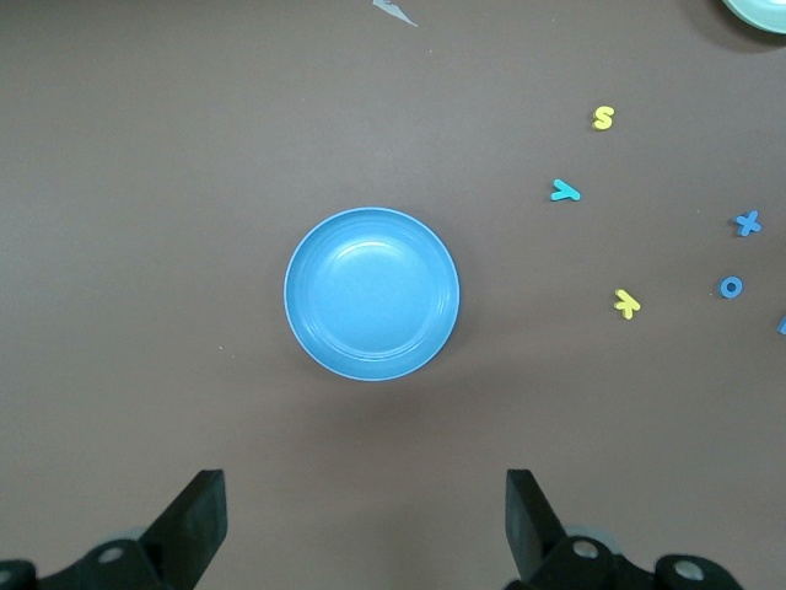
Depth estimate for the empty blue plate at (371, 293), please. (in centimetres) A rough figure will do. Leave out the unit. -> 55
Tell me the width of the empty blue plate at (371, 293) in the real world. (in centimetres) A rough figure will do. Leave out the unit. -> 20
